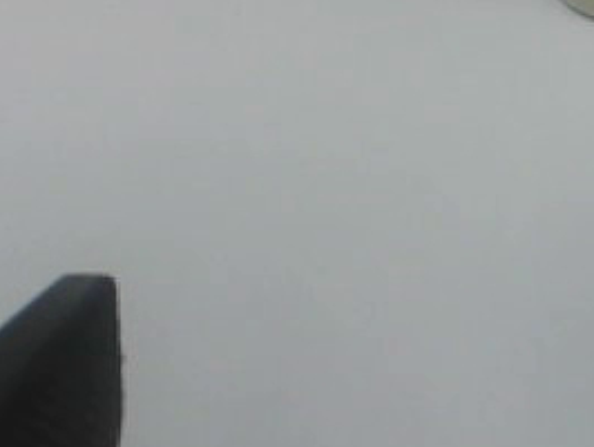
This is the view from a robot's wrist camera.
(1) Along the viewing direction, how far away is pixel (70, 296) (mm)? A rough figure will do.
Solution: 113
(2) Of the two, pixel (293, 137) and pixel (376, 441), which is closest to the camera?
Solution: pixel (376, 441)
(3) In three-dimensional space, how far apart are pixel (583, 77) and pixel (376, 441) (mm)? A rough figure will do.
Solution: 172
(4) Pixel (309, 90) — depth (mm)? A rough figure will do.
Solution: 449
